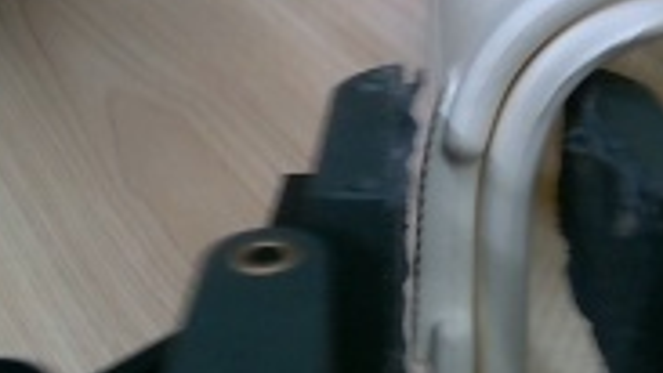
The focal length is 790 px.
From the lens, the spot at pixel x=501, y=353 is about 86 mm away.
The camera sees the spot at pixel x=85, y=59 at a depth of 242 mm.
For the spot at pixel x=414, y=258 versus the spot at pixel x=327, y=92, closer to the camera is the spot at pixel x=414, y=258.
